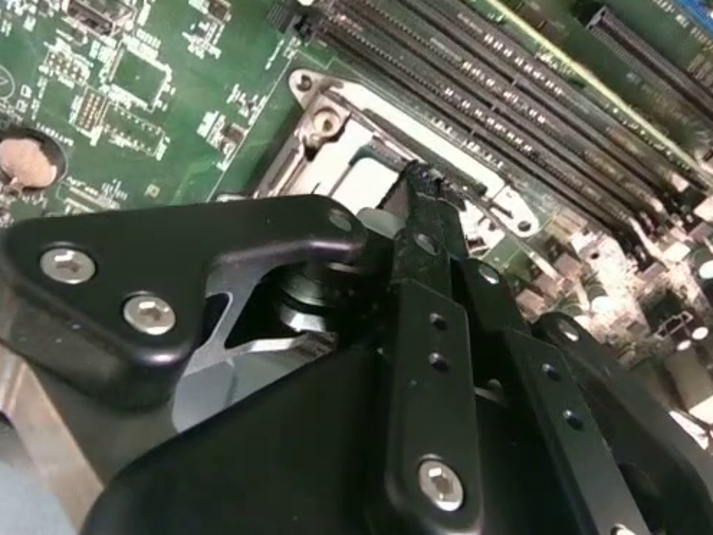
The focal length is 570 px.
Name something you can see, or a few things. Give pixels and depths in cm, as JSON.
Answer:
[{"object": "socket", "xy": [341, 131], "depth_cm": 18.4}]

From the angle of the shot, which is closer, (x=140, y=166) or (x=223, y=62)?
(x=223, y=62)

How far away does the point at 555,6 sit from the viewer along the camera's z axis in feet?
0.53

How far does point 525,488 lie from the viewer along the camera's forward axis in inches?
3.01

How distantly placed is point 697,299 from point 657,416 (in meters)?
0.15

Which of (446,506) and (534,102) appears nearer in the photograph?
(446,506)

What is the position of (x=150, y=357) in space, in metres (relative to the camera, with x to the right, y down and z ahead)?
(-0.024, 0.010, 0.068)

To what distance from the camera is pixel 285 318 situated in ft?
0.35

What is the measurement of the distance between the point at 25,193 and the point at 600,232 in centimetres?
21.4

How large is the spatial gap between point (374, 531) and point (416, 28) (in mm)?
144

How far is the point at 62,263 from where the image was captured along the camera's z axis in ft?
0.24

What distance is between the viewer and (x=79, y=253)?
0.07 metres

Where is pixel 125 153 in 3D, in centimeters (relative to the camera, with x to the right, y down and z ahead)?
(-8.1, -4.0, 20.2)

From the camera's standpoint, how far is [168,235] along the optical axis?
85 millimetres

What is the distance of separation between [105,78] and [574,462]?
18.0 centimetres

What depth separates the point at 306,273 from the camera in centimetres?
10.6

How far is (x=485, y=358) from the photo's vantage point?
10.1cm

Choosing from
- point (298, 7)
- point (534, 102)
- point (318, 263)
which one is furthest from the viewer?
point (534, 102)
